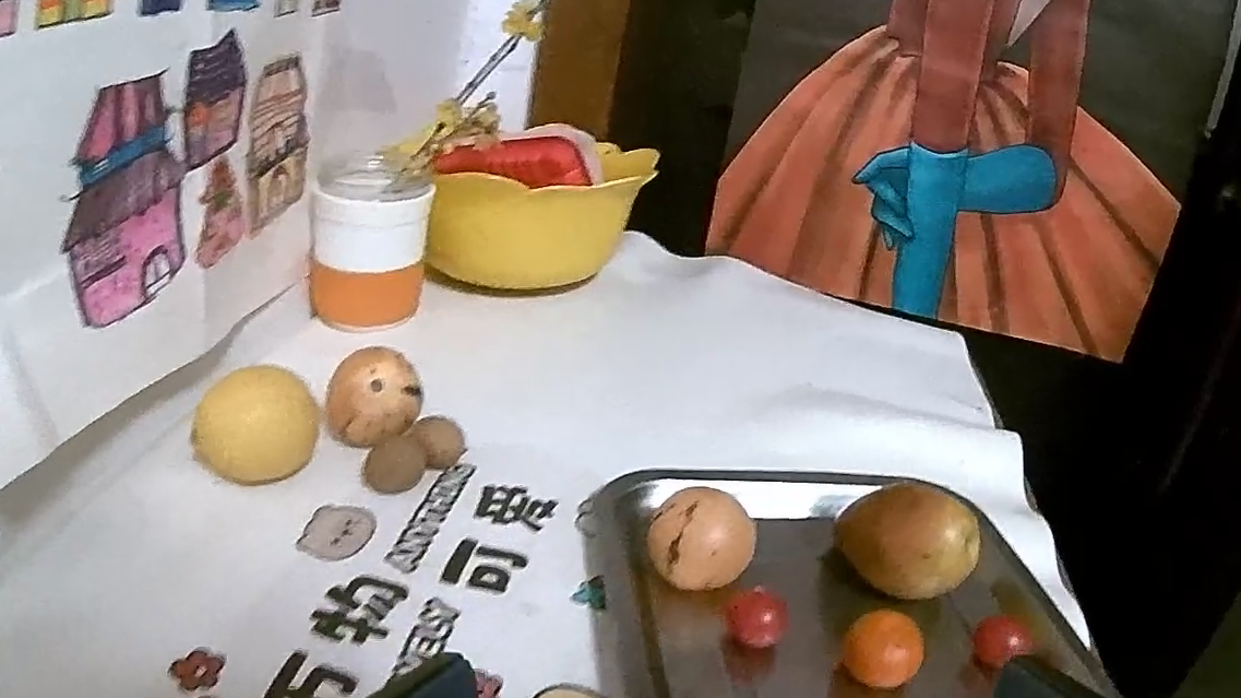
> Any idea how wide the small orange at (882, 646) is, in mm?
Around 33 millimeters
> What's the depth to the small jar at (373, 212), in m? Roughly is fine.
Around 0.46 meters
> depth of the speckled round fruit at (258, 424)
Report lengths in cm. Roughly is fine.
Around 32 centimeters
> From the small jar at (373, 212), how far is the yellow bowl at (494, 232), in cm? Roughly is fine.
Around 10 centimeters
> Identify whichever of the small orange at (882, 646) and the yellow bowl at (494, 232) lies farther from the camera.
The yellow bowl
